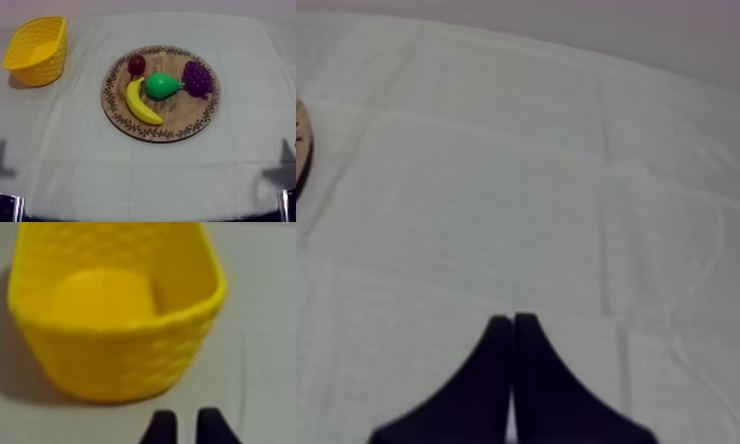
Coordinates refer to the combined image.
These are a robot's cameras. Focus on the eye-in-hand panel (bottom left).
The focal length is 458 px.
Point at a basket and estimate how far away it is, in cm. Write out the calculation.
Position in the image: (115, 356)
Opposite edges: (8, 294), (225, 294)
Apparent size = 225 - 8 = 217 px
Actual size ≈ 18.3 cm
Depth = focal length · actual size / apparent size = 458 · 18.3 / 217 = 38.6 cm
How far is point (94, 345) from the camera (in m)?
0.357
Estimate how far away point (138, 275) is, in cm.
57.4
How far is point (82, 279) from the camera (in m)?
0.556
